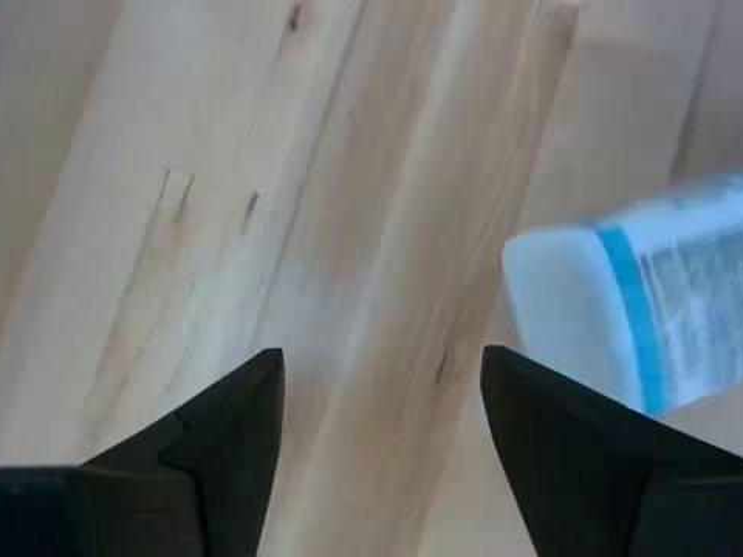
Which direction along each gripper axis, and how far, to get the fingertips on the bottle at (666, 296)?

0.07 m right, 0.01 m up and 0.01 m forward

